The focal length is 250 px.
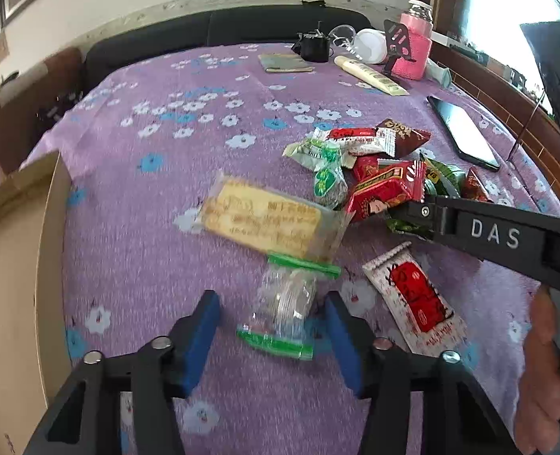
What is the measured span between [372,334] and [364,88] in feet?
1.175

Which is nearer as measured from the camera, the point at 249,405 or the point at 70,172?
the point at 249,405

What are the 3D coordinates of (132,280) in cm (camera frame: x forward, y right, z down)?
(12.8, -9.0, 3.2)

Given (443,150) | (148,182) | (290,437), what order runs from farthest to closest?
1. (443,150)
2. (148,182)
3. (290,437)

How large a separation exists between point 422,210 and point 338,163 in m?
0.072

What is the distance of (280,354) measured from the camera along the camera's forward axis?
109 mm

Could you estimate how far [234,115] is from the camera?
0.789 feet

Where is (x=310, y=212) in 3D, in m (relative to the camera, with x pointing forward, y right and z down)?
(0.141, 0.018, -0.009)

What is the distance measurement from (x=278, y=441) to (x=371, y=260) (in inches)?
4.53

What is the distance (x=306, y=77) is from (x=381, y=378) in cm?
38.7

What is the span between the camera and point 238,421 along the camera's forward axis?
0.282ft

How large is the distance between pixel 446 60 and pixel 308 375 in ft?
4.771

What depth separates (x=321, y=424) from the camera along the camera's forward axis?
0.283 ft

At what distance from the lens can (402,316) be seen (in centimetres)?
11.2

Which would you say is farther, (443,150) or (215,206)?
(443,150)

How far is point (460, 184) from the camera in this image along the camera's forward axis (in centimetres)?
15.2

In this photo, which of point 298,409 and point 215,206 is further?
point 215,206

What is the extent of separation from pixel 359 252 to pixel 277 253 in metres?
0.053

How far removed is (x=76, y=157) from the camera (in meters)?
0.203

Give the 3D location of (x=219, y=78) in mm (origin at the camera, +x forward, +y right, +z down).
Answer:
(319, -91, -231)

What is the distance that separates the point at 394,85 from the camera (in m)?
0.312

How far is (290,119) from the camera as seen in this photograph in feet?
0.777

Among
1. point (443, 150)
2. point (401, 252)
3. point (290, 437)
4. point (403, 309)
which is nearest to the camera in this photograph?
point (290, 437)
